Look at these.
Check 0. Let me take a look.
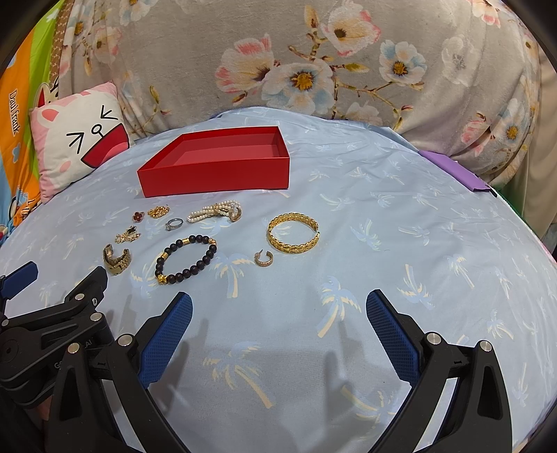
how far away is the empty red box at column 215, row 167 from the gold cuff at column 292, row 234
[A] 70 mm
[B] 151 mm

[B]

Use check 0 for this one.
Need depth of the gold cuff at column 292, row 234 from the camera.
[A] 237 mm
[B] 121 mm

[A]

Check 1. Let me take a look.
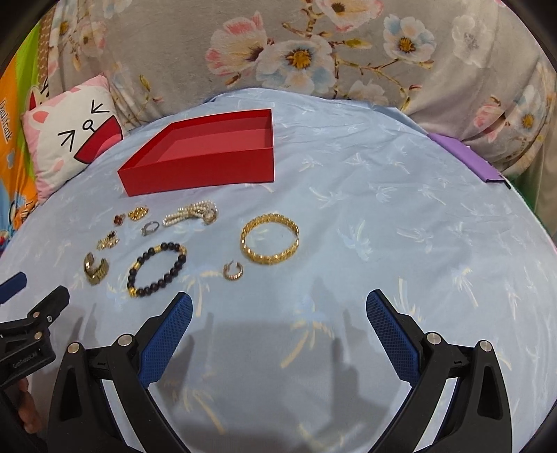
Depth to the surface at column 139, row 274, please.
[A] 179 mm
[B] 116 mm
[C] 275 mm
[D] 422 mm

[A]

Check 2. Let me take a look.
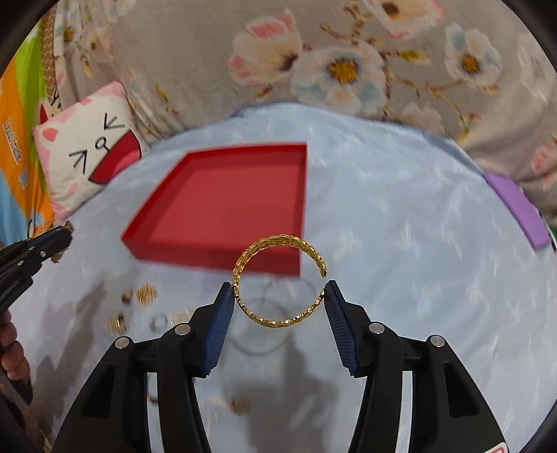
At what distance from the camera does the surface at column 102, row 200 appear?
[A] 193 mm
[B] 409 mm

[B]

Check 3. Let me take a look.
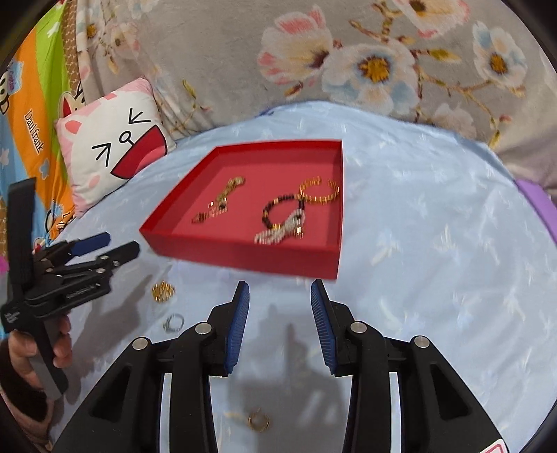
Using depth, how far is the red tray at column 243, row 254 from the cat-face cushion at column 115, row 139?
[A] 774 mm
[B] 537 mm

[B]

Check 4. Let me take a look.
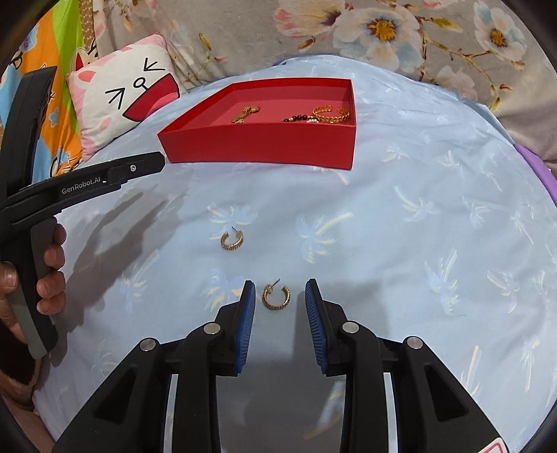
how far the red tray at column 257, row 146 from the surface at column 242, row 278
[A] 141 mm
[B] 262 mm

[A]

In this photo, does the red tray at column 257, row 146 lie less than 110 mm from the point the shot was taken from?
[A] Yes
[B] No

[B]

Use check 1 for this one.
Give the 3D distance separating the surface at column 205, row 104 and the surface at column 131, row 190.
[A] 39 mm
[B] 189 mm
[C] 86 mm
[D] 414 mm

[D]

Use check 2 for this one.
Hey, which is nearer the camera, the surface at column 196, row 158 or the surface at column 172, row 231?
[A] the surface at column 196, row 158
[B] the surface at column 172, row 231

[B]

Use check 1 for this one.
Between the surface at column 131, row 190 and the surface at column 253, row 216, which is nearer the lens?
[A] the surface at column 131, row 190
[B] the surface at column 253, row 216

[B]

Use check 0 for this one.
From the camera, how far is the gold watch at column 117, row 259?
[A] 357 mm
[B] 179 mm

[B]

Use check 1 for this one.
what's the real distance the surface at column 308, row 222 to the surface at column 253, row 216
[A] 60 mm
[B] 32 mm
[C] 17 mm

[A]

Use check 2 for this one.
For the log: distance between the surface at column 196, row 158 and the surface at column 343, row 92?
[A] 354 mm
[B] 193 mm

[A]

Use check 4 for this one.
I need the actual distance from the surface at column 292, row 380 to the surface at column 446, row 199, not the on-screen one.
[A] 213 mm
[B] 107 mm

[A]

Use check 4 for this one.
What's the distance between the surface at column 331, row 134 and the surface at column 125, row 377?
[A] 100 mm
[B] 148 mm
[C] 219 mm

[C]

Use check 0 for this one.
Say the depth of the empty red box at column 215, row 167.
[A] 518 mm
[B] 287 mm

[B]

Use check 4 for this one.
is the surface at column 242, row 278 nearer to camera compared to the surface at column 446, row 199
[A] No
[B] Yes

[B]

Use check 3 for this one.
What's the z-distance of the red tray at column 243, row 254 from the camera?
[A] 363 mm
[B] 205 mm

[B]

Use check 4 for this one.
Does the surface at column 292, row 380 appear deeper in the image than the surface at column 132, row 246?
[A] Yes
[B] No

[B]

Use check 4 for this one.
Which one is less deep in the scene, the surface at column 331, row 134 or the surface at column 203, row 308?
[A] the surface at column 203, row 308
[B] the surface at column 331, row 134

[A]

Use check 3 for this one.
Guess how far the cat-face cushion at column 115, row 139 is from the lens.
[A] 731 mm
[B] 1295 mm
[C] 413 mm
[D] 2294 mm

[C]

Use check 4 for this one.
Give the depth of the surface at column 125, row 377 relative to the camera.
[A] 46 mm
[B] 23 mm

[A]

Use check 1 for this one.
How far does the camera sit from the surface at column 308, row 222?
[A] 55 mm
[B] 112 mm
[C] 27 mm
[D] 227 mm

[D]

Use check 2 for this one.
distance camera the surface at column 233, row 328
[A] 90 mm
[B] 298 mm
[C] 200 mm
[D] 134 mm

[C]

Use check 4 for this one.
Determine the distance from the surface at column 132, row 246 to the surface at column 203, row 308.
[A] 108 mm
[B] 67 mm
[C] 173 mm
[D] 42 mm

[A]

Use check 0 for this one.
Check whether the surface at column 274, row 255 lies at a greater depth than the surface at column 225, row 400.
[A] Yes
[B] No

[A]

